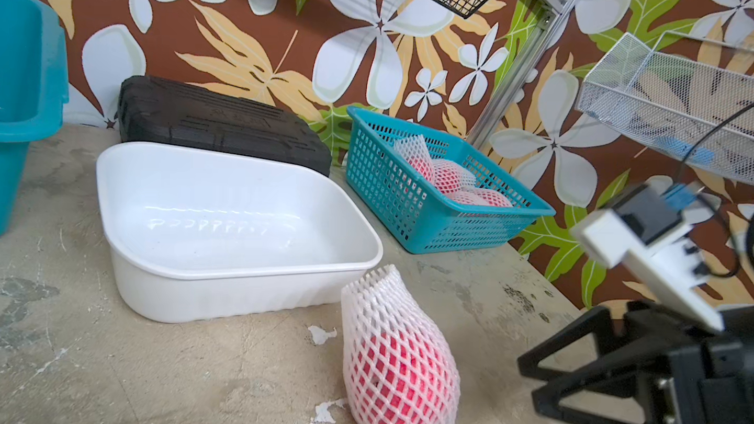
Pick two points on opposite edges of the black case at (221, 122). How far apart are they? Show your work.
Physical size ≈ 24.1 cm
Opposite edges: (119, 105), (320, 139)
Apparent size = √((320 - 119)² + (139 - 105)²) = 204 px
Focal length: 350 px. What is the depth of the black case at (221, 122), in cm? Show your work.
Depth = focal length × physical size / apparent size = 350 × 24.1 / 204 = 41.3 cm
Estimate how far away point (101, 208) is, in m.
0.237
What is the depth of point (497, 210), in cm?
48.6
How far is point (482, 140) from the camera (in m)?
0.836
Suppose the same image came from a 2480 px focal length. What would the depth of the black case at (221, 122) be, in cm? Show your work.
Depth = focal length × physical size / apparent size = 2480 × 24.1 / 204 = 293.0 cm
